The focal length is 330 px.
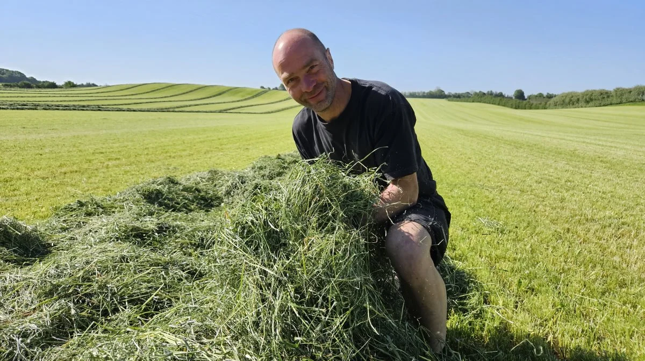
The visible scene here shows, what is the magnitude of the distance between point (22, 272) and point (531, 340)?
393 cm

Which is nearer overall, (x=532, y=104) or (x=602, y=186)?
(x=602, y=186)

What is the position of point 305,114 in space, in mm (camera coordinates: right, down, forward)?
(-145, -546, 2707)

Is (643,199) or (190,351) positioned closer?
(190,351)

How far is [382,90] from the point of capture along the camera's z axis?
7.71 ft

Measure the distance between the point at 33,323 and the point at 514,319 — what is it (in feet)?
11.1

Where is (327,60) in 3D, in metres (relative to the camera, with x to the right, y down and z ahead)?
(0.03, -0.84, 2.30)

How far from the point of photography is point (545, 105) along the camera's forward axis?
201 feet

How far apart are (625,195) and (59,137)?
21382 mm

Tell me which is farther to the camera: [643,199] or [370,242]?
[643,199]

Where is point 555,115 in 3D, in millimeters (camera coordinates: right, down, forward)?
(30553, -8493, 42812)

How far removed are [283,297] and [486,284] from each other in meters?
2.29

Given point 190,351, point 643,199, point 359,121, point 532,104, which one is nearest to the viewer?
point 190,351

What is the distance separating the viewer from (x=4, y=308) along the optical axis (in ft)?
7.14

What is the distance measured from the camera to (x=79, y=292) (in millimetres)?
2352

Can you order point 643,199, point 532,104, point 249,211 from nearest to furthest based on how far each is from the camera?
point 249,211
point 643,199
point 532,104

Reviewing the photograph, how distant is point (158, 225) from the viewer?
3.69 meters

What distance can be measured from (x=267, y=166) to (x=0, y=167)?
7.82m

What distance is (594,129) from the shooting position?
28438 mm

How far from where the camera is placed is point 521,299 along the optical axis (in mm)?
2900

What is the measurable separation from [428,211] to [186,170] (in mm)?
8786

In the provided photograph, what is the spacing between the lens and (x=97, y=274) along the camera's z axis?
2.50 metres

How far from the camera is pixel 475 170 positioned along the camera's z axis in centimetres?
966
